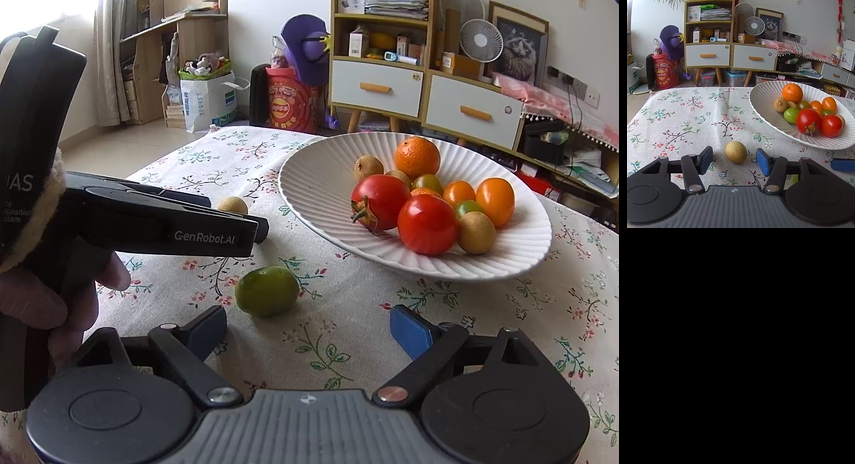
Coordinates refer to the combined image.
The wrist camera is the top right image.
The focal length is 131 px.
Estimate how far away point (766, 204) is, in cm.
4.8
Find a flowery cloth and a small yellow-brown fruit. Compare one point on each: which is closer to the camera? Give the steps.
Flowery cloth: pixel (676, 119), depth ~ 21.6 cm
Small yellow-brown fruit: pixel (736, 152), depth ~ 14.6 cm
Compare the depths: 14.6 < 21.6
Closer to the camera: small yellow-brown fruit
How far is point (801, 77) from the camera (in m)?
1.09
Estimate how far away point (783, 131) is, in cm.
14.8
